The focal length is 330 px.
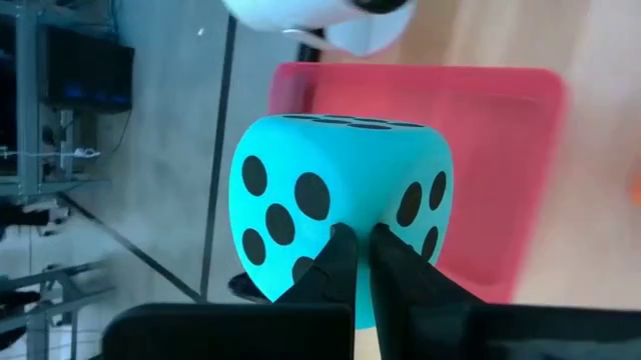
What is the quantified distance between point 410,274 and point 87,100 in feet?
8.756

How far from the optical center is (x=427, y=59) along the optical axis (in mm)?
305

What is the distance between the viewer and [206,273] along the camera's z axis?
6.264ft

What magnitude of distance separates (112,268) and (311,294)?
3192 millimetres

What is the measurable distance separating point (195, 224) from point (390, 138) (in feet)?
6.582

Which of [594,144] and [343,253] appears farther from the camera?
[594,144]

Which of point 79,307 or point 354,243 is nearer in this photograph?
point 354,243

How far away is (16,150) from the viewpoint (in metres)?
2.036

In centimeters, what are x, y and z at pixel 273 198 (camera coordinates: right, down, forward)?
(-1.9, 0.6, 12.5)

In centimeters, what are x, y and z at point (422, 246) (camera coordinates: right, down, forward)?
(4.1, 2.6, 13.5)

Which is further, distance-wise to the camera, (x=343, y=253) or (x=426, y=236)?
(x=426, y=236)

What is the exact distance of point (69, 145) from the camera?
96.91 inches

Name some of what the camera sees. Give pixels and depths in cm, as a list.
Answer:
- pink tray (491,150): 27.9 cm

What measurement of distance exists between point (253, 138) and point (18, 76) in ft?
8.734

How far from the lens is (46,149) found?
233.8cm

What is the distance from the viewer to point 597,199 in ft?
0.790

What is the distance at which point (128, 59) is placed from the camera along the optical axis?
88.88 inches

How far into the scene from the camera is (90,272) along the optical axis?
2928 mm
